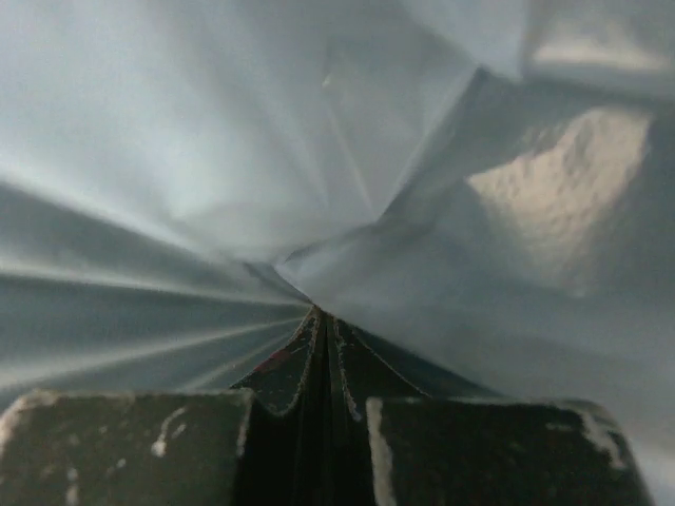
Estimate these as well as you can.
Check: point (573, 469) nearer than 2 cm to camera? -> No
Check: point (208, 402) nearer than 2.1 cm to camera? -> No
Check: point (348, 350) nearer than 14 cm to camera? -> Yes
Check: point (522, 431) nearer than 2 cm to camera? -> No
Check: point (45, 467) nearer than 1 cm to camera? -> No
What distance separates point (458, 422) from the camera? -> Looks like 3.2 cm.
